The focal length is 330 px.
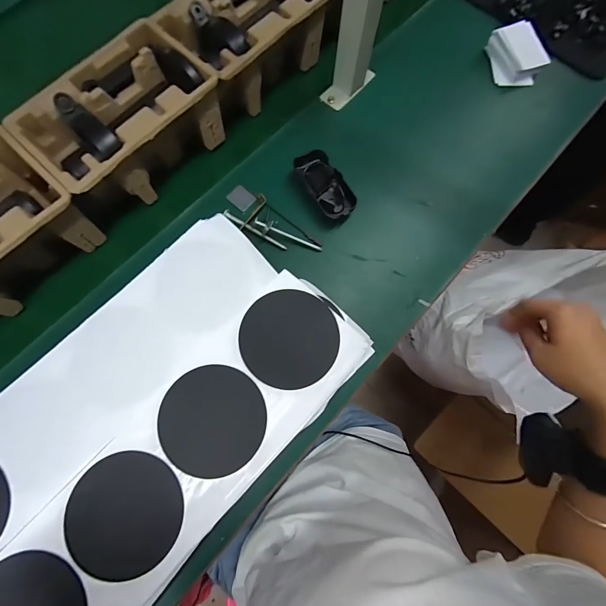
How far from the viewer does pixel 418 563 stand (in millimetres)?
233

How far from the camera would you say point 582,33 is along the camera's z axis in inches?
21.51

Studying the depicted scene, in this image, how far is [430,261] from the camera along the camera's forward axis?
0.45m

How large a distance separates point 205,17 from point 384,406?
1.06 metres

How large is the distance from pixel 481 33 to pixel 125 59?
569 millimetres

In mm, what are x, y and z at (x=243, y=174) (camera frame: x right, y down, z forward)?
(-89, -190, 484)

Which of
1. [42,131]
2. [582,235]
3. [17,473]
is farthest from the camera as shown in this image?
[582,235]

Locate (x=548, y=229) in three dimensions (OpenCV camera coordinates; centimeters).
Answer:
(86.1, -25.7, 114.6)

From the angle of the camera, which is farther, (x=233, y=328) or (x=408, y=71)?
(x=408, y=71)

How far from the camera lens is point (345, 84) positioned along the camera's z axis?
1.657ft

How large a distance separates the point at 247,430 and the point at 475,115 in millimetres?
582

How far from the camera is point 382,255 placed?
0.46 m

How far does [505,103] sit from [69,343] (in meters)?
0.70

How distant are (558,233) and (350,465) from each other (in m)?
1.21

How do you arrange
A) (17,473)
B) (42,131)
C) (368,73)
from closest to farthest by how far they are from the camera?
(17,473), (42,131), (368,73)

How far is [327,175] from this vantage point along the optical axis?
1.535 ft

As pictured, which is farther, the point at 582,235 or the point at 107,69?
the point at 582,235

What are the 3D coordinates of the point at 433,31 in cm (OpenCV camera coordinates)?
(21.6, -44.9, 54.0)

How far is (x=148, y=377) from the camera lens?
30.6 cm

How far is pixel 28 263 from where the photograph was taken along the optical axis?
0.42 meters

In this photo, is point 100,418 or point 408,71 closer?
point 100,418

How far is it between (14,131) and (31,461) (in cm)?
36.5

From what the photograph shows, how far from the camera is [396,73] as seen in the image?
0.53m
